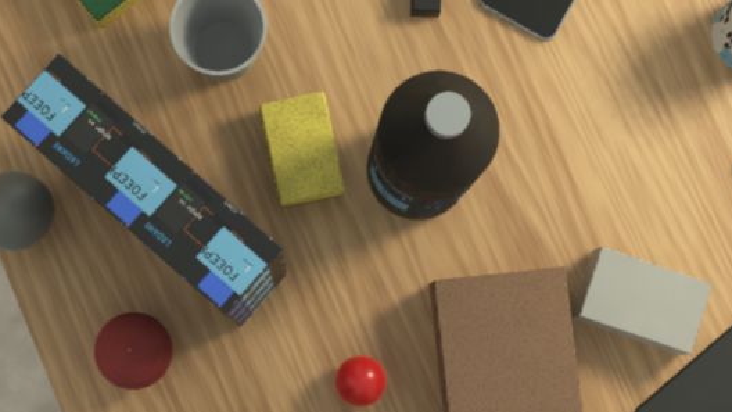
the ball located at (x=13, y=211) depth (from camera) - 1.39 m
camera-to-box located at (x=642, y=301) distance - 1.42 m
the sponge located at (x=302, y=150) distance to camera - 1.44 m
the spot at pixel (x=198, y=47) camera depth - 1.47 m
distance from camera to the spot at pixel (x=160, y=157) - 1.17 m
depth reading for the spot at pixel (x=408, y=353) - 1.46 m
